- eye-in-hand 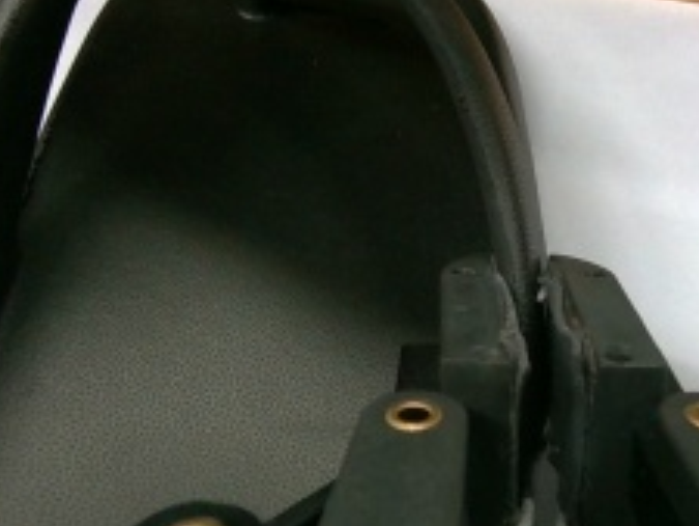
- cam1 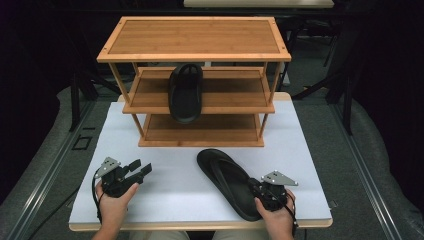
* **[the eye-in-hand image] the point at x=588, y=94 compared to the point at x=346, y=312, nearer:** The point at x=346, y=312
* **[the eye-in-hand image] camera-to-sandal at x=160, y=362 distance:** 0.139 m
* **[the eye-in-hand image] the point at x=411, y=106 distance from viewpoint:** 0.159 m
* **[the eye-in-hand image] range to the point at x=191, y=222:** 0.157 m
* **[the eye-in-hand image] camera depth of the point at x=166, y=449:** 0.124 m
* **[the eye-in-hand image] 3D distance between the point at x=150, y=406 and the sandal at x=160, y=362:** 0.010 m
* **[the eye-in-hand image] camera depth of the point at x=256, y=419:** 0.123 m
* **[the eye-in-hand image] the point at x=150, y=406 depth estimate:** 0.132 m
